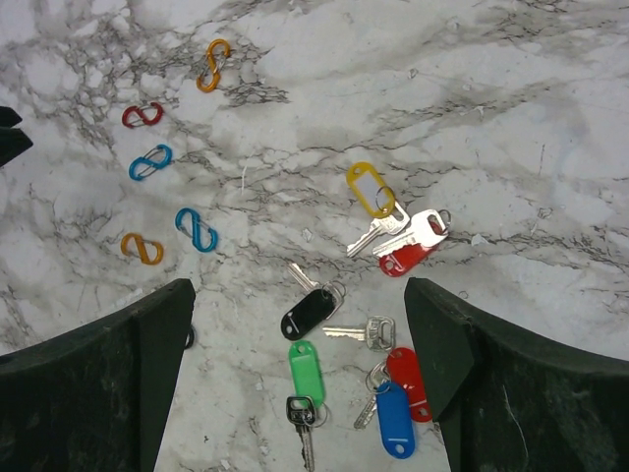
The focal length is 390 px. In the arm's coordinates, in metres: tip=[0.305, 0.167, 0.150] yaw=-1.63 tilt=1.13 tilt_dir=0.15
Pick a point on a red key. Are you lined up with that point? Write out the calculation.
Red key: at (403, 366)
Going straight down, the gripper lands at: (381, 299)
Error right in the picture ≈ 0.014 m
Error up in the picture ≈ -0.044 m
Picture right, in the arm's axes = (cos(yaw), sin(yaw)) = (cos(-1.63), sin(-1.63)) = (-0.059, -0.998)
Picture up, in the arm's axes = (-sin(yaw), cos(yaw)) = (0.998, -0.059)
Move = error right × picture right + error up × picture up = 0.014 × (-0.059, -0.998) + (-0.044) × (0.998, -0.059) = (-0.045, -0.011) m
Target = tip + move = (0.305, 0.167) + (-0.045, -0.011) = (0.260, 0.156) m
Length of the move = √((-0.045)² + (-0.011)²) = 0.046 m
Lined up (within 0.02 m)? 0.046 ≥ 0.02, so no
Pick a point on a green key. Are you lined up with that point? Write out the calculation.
Green key: at (302, 353)
Going straight down, the gripper lands at: (381, 299)
Error right in the picture ≈ -0.061 m
Error up in the picture ≈ -0.038 m
Picture right, in the arm's axes = (cos(yaw), sin(yaw)) = (cos(-1.63), sin(-1.63)) = (-0.059, -0.998)
Picture up, in the arm's axes = (-sin(yaw), cos(yaw)) = (0.998, -0.059)
Move = error right × picture right + error up × picture up = -0.061 × (-0.059, -0.998) + (-0.038) × (0.998, -0.059) = (-0.034, 0.063) m
Target = tip + move = (0.305, 0.167) + (-0.034, 0.063) = (0.271, 0.230) m
Length of the move = √((-0.034)² + 0.063²) = 0.072 m
Lined up (within 0.02 m)? 0.072 ≥ 0.02, so no
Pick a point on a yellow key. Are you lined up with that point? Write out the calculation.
Yellow key: at (374, 194)
Going straight down, the gripper lands at: (381, 299)
Error right in the picture ≈ -0.001 m
Error up in the picture ≈ 0.076 m
Picture right, in the arm's axes = (cos(yaw), sin(yaw)) = (cos(-1.63), sin(-1.63)) = (-0.059, -0.998)
Picture up, in the arm's axes = (-sin(yaw), cos(yaw)) = (0.998, -0.059)
Move = error right × picture right + error up × picture up = -0.001 × (-0.059, -0.998) + 0.076 × (0.998, -0.059) = (0.076, -0.003) m
Target = tip + move = (0.305, 0.167) + (0.076, -0.003) = (0.381, 0.164) m
Length of the move = √(0.076² + (-0.003)²) = 0.076 m
Lined up (within 0.02 m)? 0.076 ≥ 0.02, so no
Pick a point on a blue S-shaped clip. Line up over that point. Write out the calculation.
Blue S-shaped clip: at (198, 223)
Going straight down, the gripper lands at: (381, 299)
Error right in the picture ≈ -0.159 m
Error up in the picture ≈ 0.070 m
Picture right, in the arm's axes = (cos(yaw), sin(yaw)) = (cos(-1.63), sin(-1.63)) = (-0.059, -0.998)
Picture up, in the arm's axes = (-sin(yaw), cos(yaw)) = (0.998, -0.059)
Move = error right × picture right + error up × picture up = -0.159 × (-0.059, -0.998) + 0.070 × (0.998, -0.059) = (0.079, 0.155) m
Target = tip + move = (0.305, 0.167) + (0.079, 0.155) = (0.384, 0.322) m
Length of the move = √(0.079² + 0.155²) = 0.174 m
Lined up before the move (within 0.02 m)? 0.174 ≥ 0.02, so no
